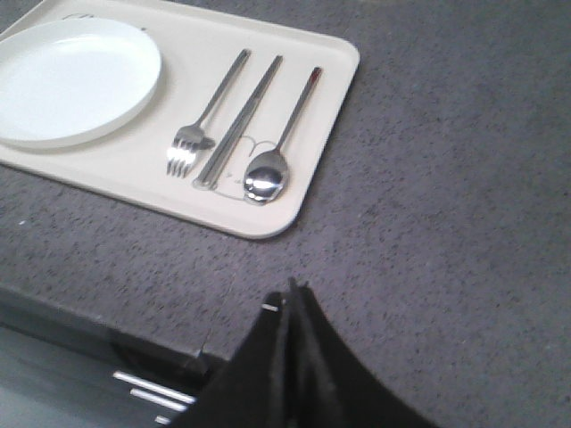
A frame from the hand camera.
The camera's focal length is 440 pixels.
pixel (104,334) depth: 32.3 cm.
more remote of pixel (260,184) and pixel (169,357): Pixel (260,184).
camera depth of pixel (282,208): 36.0 cm.
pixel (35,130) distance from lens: 41.3 cm.
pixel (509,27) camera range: 51.5 cm.
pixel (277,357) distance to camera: 8.1 cm.
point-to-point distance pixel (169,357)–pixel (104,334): 5.3 cm.
